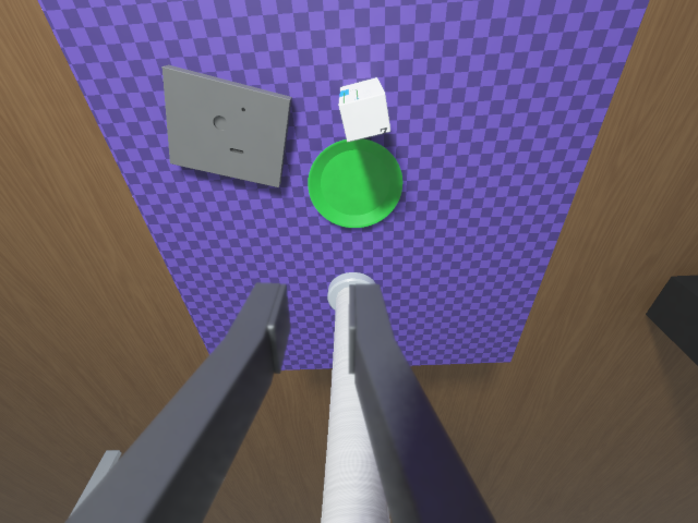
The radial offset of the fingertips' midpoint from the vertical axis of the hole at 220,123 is 15 cm.
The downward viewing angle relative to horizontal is 54°.
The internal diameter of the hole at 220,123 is 2 cm.
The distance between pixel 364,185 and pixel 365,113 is 16 cm.
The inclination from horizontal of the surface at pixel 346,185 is 0°.
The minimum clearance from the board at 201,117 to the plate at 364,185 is 4 cm.
